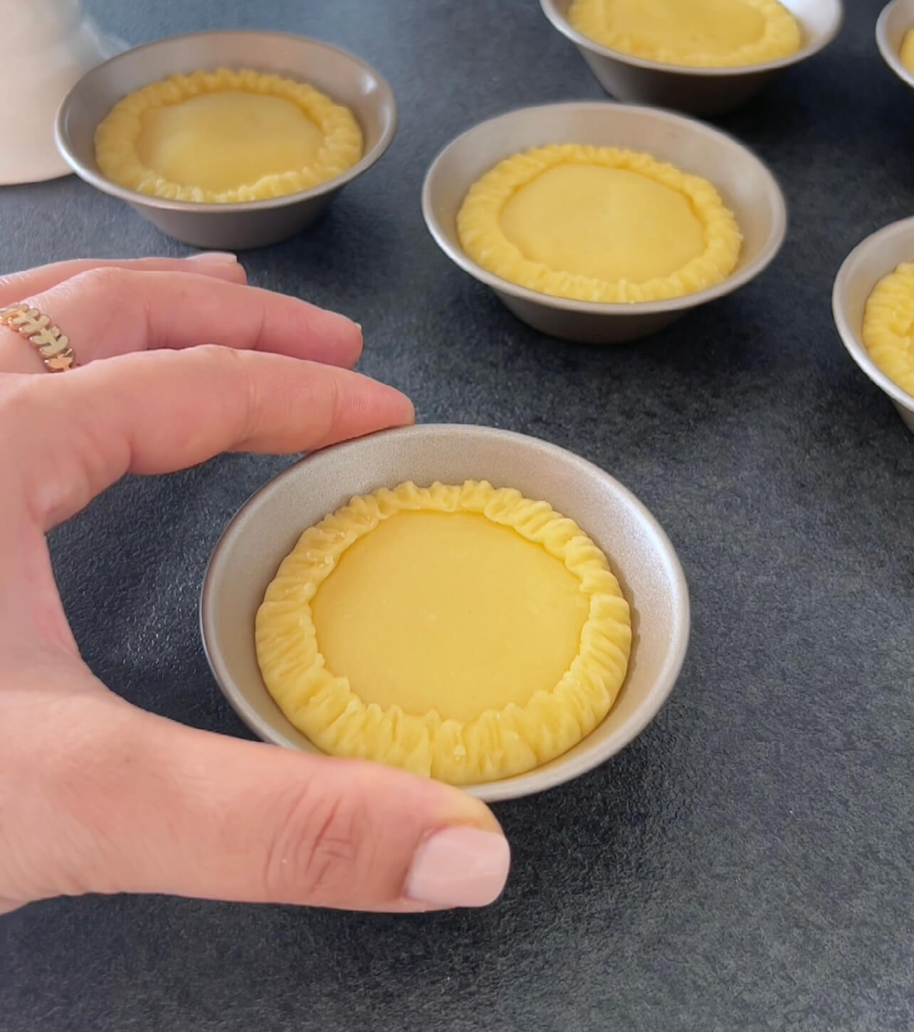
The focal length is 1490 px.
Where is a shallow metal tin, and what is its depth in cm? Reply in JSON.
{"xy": [452, 465], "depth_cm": 25.7}
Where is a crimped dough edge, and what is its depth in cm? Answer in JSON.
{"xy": [431, 732], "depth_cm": 22.2}
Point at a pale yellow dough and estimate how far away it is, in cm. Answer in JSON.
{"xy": [445, 633], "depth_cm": 23.5}
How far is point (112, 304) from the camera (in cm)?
25.1
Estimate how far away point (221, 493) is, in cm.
28.2
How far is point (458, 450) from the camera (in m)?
0.256
